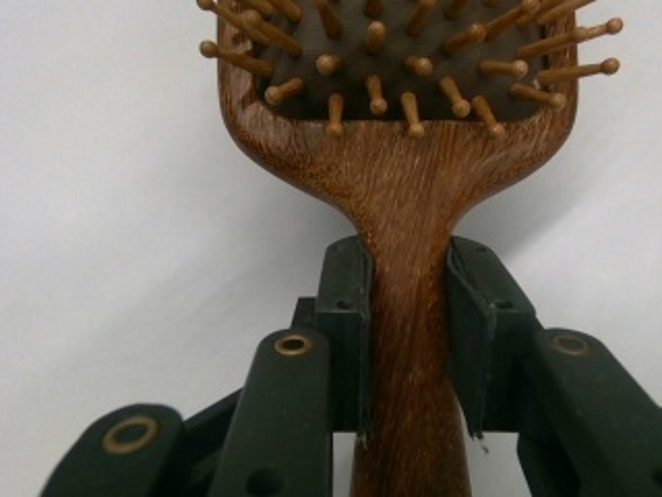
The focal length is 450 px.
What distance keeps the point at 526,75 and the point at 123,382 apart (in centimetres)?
13.1

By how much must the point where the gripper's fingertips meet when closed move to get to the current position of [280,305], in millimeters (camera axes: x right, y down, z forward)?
(-32, 10, 23)

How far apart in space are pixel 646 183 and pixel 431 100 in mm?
91

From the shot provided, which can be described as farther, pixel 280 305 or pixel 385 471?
pixel 280 305

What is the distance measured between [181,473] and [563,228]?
11.9 centimetres

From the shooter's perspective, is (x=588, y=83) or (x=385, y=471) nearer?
(x=385, y=471)

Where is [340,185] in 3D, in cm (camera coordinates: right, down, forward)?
(0.2, -1.2, 8.5)

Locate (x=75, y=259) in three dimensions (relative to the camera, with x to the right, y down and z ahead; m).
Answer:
(-0.083, 0.004, 0.150)

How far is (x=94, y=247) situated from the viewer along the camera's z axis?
0.15 m

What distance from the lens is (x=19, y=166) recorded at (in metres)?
0.17

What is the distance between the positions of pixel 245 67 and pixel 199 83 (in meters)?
0.10

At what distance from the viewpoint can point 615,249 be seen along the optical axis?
0.411ft

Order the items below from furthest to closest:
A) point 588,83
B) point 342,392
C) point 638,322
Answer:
point 588,83 > point 638,322 > point 342,392

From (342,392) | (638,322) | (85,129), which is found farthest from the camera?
(85,129)

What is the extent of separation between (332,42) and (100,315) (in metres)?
0.11

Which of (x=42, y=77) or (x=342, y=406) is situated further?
(x=42, y=77)

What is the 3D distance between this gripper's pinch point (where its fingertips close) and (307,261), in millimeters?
36

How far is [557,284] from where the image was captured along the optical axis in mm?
124

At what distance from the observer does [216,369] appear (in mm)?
130

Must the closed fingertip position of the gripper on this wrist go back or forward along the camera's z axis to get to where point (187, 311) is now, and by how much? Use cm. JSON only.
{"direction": "forward", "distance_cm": 2.6}

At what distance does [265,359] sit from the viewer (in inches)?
2.56

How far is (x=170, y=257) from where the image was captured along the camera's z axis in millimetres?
145

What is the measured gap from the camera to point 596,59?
15.0cm

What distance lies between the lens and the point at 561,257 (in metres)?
0.13

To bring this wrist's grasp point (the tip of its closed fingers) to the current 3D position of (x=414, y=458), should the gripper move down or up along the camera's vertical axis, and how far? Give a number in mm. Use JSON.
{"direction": "down", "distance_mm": 31}

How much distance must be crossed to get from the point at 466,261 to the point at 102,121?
14.8cm

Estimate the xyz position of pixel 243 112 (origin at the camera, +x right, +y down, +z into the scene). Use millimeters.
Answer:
(-17, -26, 87)
